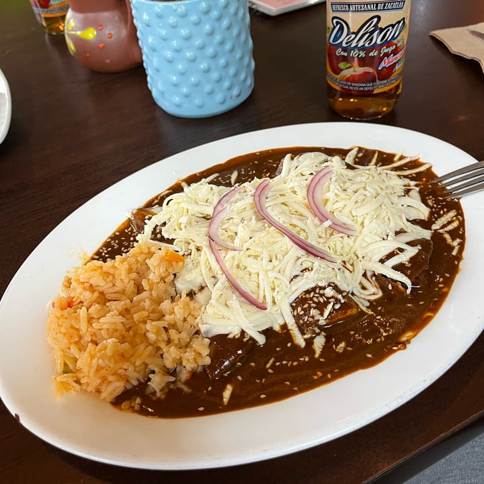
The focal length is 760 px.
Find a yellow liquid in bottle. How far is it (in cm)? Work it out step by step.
Pixel: (363, 103)
Edge pixels: (329, 104), (397, 100)
Apparent span = sqrt((397 - 329)^2 + (104 - 100)^2) = 68 px
Physical span ≈ 5.1 cm
Depth = focal length * physical span / apparent span = 760 * 5.1 / 68 = 57.0 cm
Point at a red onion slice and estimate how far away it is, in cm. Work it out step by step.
Pixel: (281, 228)
Edge pixels: (254, 193), (328, 261)
Apparent span = sqrt((328 - 254)^2 + (261 - 193)^2) = 100 px
Physical span ≈ 5.8 cm
Depth = focal length * physical span / apparent span = 760 * 5.8 / 100 = 44.1 cm
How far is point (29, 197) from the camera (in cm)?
56.0
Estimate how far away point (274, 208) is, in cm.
44.5
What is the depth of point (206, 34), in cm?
54.6
